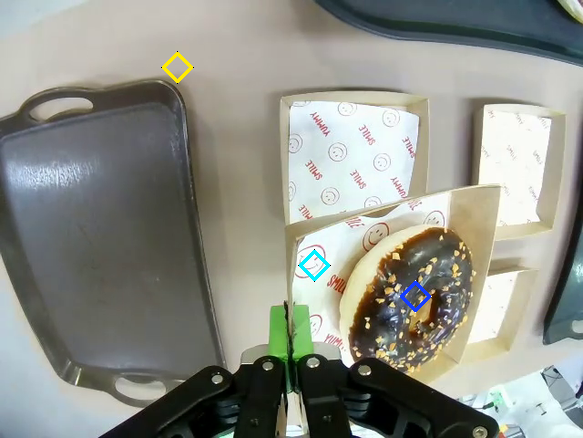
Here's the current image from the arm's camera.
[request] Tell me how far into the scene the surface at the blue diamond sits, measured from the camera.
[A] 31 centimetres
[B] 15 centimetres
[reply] [B]
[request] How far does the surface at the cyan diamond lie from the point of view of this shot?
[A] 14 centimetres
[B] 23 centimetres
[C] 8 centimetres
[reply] [A]
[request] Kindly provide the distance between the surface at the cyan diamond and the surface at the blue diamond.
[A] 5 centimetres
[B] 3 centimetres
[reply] [A]
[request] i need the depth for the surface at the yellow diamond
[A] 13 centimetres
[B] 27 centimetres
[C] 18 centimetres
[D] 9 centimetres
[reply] [B]
